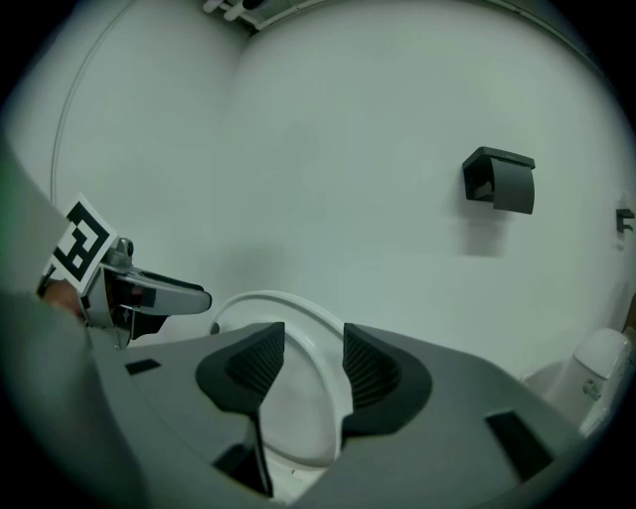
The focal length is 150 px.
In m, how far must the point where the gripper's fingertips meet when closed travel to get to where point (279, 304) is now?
0.094

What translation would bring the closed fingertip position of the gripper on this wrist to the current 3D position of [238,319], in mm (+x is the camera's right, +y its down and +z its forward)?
(-120, 58, 110)

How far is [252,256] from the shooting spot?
0.589m

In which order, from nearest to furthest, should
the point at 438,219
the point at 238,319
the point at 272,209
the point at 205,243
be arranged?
the point at 238,319, the point at 438,219, the point at 272,209, the point at 205,243

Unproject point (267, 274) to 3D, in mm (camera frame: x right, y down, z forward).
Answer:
(-191, 91, 563)

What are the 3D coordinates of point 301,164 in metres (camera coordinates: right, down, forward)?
(-0.051, -0.289, 0.456)

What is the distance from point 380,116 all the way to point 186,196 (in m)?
0.878

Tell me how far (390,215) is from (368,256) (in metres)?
0.127

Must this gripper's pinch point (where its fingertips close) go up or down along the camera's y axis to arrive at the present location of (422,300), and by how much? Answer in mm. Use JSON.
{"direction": "down", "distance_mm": 82}

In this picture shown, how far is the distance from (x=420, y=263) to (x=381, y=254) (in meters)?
0.110

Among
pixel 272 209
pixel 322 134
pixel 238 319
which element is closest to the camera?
pixel 238 319

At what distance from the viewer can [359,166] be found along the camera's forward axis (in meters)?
0.384

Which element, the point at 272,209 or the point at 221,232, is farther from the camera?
the point at 221,232

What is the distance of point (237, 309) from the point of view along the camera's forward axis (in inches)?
8.64

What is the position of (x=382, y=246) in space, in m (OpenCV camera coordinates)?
(0.176, -0.015, 0.385)

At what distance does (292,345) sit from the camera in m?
0.176

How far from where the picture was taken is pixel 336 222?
1.412 feet

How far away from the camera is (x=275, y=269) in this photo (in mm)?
543

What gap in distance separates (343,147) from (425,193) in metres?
0.268

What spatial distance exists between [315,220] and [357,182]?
166mm

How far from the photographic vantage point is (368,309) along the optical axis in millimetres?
416

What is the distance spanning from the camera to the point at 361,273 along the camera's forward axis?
1.364 feet

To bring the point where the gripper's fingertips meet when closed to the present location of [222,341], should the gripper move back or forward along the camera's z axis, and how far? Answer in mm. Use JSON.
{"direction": "back", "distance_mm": 44}

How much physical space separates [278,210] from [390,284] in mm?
431

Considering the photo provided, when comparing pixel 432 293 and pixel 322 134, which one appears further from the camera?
pixel 322 134

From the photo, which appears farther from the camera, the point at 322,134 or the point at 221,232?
the point at 221,232

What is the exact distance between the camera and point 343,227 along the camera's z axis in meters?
0.424
